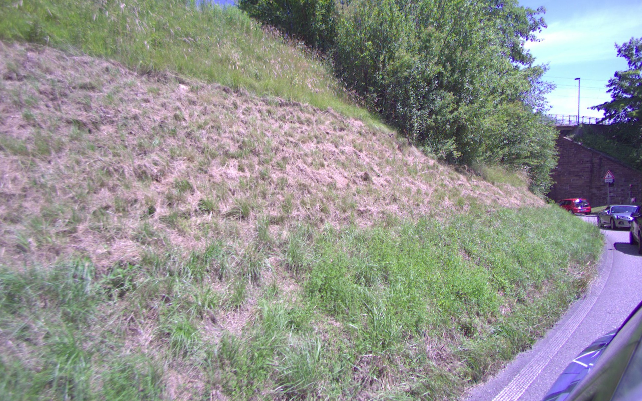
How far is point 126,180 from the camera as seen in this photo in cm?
324

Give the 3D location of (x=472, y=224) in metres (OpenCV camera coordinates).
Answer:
(2.61, 0.45, 5.56)

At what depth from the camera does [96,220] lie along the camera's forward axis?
2737 mm

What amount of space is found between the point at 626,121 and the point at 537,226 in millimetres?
40063

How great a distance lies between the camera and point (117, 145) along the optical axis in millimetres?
3708

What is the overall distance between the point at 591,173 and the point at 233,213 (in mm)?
42878

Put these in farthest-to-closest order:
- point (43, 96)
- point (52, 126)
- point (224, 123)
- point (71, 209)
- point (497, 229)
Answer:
point (497, 229)
point (224, 123)
point (43, 96)
point (52, 126)
point (71, 209)

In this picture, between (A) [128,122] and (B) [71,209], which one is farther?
(A) [128,122]

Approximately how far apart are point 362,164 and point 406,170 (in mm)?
1594

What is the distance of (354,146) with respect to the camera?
22.7 feet

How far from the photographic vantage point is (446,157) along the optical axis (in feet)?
31.3

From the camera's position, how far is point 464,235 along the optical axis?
17.0 feet

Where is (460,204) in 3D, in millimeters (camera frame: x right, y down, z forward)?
(2859, 154, 6613)

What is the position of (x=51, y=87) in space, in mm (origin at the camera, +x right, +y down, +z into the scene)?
(-3297, -1315, 4133)

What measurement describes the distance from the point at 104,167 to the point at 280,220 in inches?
72.4

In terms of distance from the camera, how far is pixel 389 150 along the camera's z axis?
25.7 ft

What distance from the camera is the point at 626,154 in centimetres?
3282

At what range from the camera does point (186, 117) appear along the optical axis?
4.92m

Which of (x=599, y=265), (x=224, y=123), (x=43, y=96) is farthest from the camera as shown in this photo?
(x=599, y=265)

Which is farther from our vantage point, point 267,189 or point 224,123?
point 224,123

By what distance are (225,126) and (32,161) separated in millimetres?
2568

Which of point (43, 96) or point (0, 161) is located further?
point (43, 96)

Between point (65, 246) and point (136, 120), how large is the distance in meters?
2.29
